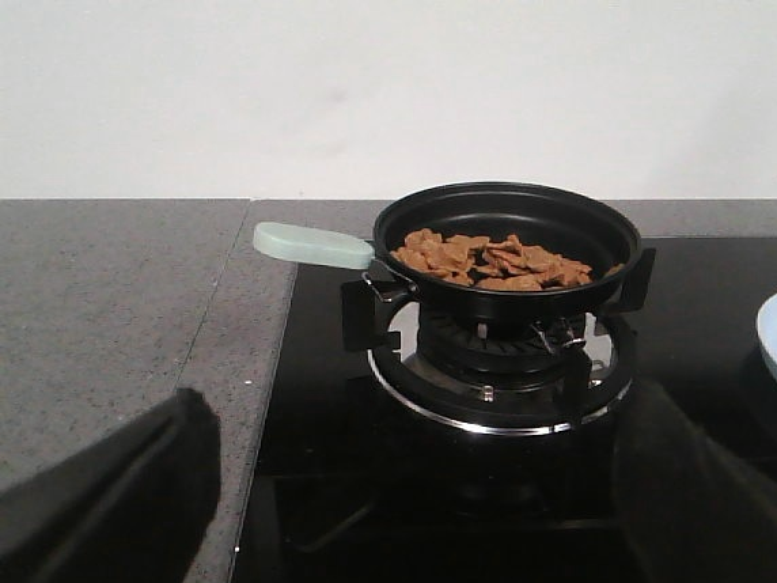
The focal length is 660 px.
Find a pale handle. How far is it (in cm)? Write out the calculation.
Pixel: (294, 243)
Edge pixels: (254, 237), (372, 256)
Size in the image = √((372 - 254)² + (256 - 237)²) = 120 px
Real size ≈ 6.2 cm
Depth = focal length × real size / size in the image = 660 × 6.2 / 120 = 34.1 cm
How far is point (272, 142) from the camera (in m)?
0.643
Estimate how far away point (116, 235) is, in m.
0.594
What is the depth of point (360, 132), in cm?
64.5
